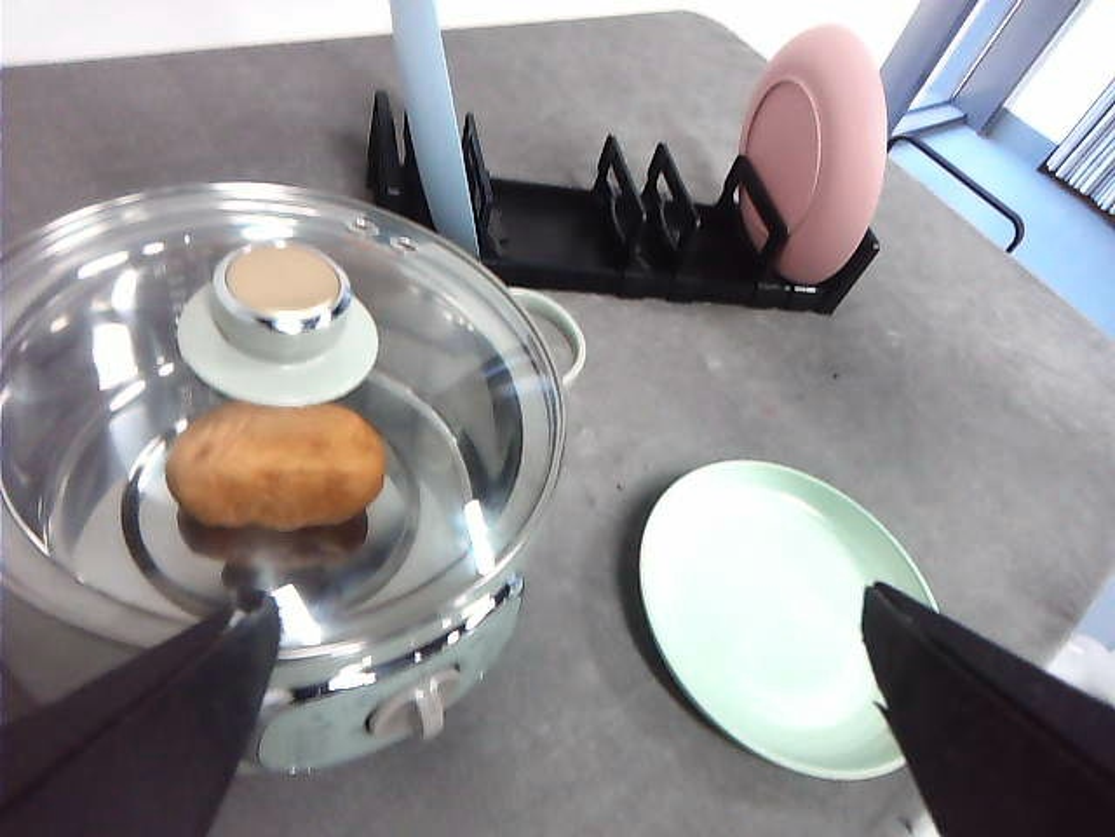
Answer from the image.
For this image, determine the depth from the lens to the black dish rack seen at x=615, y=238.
65.9 cm

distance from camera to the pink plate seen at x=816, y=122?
57.5 cm

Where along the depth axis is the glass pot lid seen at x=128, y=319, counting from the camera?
36.6 cm

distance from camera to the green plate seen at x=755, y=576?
50.6 cm

